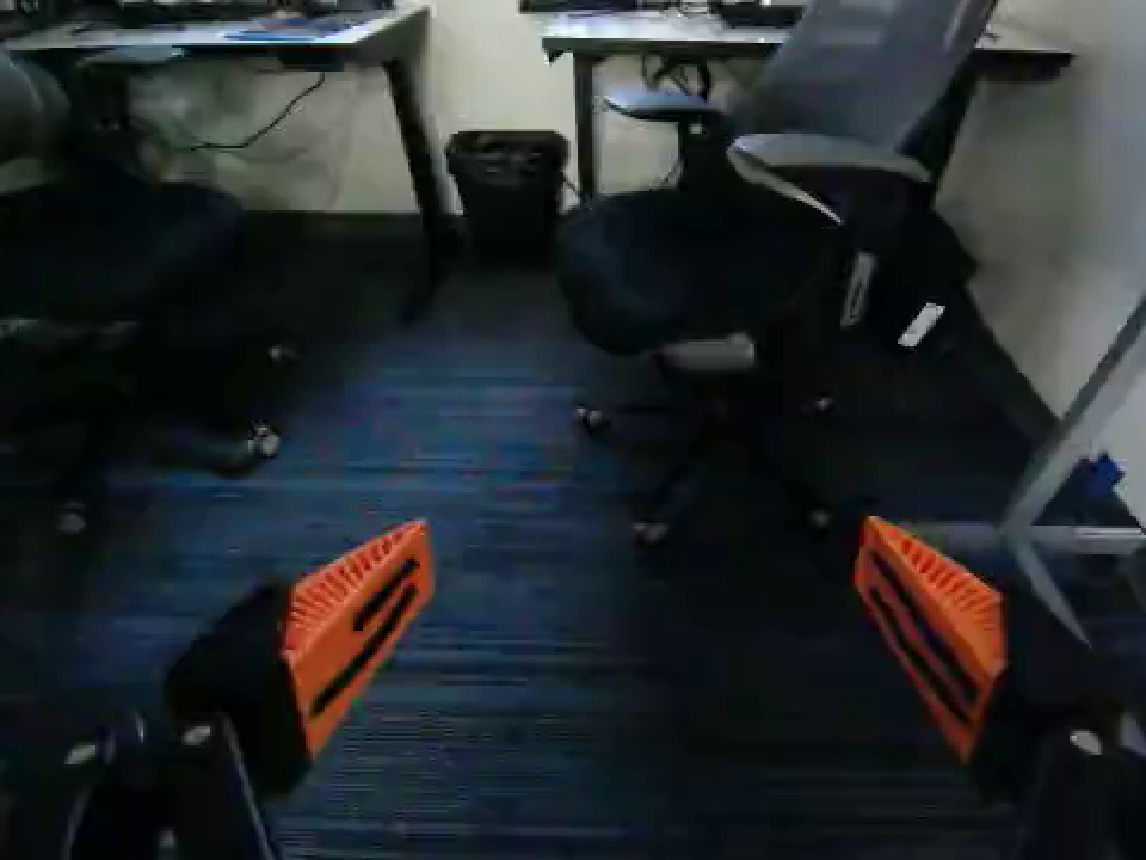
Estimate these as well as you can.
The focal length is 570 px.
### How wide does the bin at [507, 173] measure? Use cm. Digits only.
33

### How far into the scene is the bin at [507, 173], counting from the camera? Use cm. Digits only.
184

